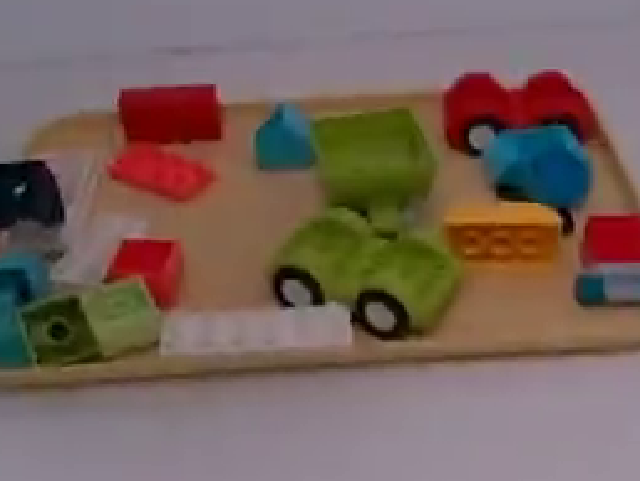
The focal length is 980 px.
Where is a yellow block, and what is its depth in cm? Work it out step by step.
Position in the image: (507, 229)
Edge pixels: (445, 231), (559, 231)
Size in pixels = 559 − 445 = 114 px
Actual size ≈ 6.2 cm
Distance from the camera = focal length × actual size / size in pixels = 980 × 6.2 / 114 = 53.3 cm
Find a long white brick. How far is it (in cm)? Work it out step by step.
Position in the image: (259, 328)
Edge pixels: (161, 337), (349, 327)
Size in pixels = √((349 − 161)² + (337 − 327)²) = 188 px
Actual size ≈ 9.4 cm
Distance from the camera = focal length × actual size / size in pixels = 980 × 9.4 / 188 = 49.0 cm
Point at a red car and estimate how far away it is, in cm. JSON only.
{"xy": [519, 110], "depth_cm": 62.8}
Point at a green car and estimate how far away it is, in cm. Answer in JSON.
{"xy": [370, 276], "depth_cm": 49.2}
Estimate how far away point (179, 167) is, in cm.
60.7
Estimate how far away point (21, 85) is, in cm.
72.7
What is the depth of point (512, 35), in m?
0.772
